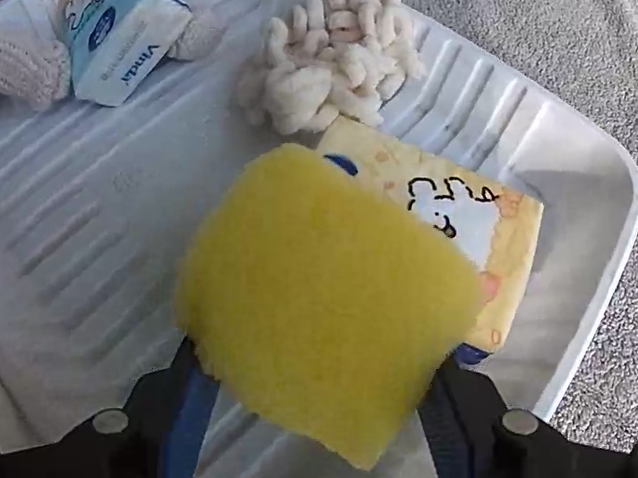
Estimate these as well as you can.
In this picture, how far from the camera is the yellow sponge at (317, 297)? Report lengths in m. 0.097 m.
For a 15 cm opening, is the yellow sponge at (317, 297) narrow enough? Yes.
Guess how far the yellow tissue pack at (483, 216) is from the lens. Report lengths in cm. 13.4 cm.
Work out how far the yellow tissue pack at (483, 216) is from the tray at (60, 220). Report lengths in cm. 14.3 cm.
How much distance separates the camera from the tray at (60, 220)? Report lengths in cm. 15.7 cm.
